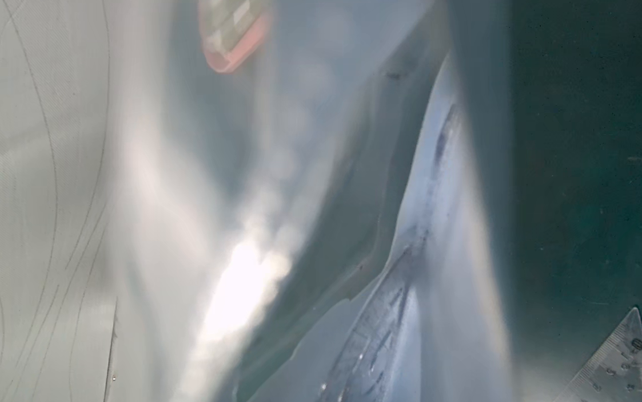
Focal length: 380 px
**Next: the spot at (0, 145) or the spot at (102, 304), which is closer to the camera?**
the spot at (0, 145)

**Could you work out the distance between the spot at (609, 174) and the spot at (0, 145)? (in centimetres)**
56.5 centimeters

**What's the distance from my viewpoint to the spot at (56, 66)? (in centimetres)**
45.4 centimeters

**What's the range from the camera to the spot at (609, 174)? (in centimetres)**
17.5 centimeters

**From the spot at (102, 304), how far is the spot at (51, 354)? (in centimetres)**
9.7 centimeters

**Guess how far the spot at (76, 44) is from the lens. (in centimetres)**
45.7 centimeters

**Next: the spot at (51, 354) or the spot at (87, 160), which is closer to the camera?**
the spot at (87, 160)

